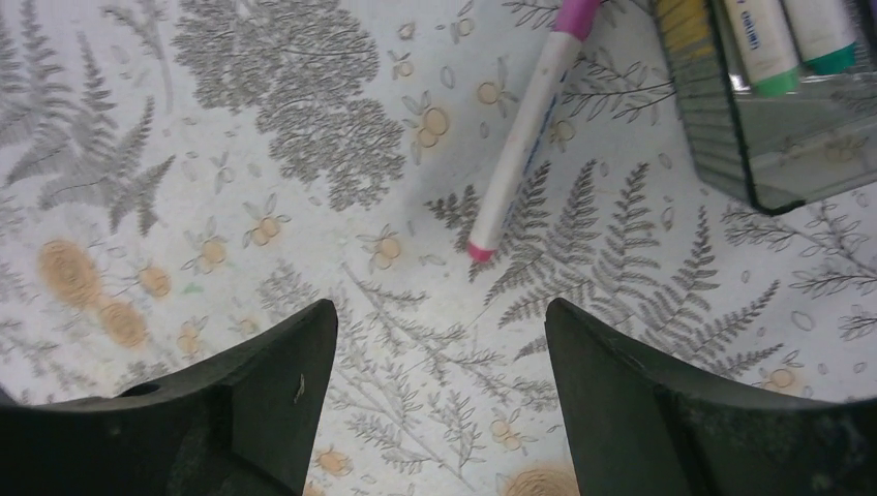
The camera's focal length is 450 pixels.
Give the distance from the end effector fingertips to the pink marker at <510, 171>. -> Approximately 6.4 cm.
